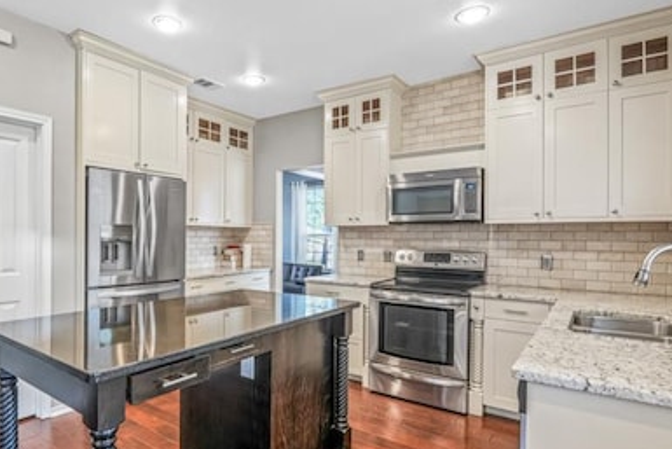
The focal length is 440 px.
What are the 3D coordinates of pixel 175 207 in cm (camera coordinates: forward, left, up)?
(362, 141, 15)

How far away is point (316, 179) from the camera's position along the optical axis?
21.8 feet

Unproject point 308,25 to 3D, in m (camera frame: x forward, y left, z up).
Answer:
(2.97, 0.21, 1.36)

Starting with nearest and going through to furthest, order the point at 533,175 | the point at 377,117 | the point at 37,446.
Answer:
the point at 37,446 < the point at 533,175 < the point at 377,117

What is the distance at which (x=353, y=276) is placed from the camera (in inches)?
175

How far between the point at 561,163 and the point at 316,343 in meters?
2.18

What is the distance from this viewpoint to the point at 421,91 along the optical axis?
4.26 m

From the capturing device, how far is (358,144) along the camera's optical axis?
4.15m

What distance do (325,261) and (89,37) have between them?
4.47 metres

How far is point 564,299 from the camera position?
3.07 m

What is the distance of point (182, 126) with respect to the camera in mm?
3740

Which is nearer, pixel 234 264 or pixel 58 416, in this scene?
pixel 58 416

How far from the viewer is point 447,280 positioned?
13.1ft

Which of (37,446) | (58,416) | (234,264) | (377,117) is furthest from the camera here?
(234,264)

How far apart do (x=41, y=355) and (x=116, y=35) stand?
2.48 m

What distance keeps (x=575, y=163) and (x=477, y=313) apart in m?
1.23

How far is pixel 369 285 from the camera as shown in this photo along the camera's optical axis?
12.5 ft

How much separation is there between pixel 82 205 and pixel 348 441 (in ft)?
7.79

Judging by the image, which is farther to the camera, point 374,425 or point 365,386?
point 365,386

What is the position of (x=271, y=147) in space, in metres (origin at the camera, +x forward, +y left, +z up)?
(5.10, 0.80, 0.91)

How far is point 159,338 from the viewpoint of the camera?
1616 mm

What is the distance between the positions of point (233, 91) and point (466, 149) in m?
2.24
